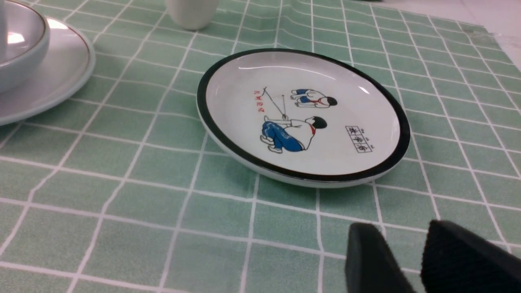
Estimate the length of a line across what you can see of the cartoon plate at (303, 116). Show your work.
Real size ≈ 18.8 cm
Opposite edges: (197, 93), (408, 144)
Size in pixels = sqrt((408 - 197)^2 + (144 - 93)^2) = 217 px
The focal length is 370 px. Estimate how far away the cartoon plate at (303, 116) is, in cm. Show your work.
Distance from the camera = focal length * real size / size in pixels = 370 * 18.8 / 217 = 32.1 cm
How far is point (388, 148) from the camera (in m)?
0.320
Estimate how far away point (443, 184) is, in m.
0.318
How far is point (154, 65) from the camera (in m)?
0.376
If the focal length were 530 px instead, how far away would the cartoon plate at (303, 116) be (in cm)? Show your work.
Distance from the camera = focal length * real size / size in pixels = 530 * 18.8 / 217 = 45.9 cm
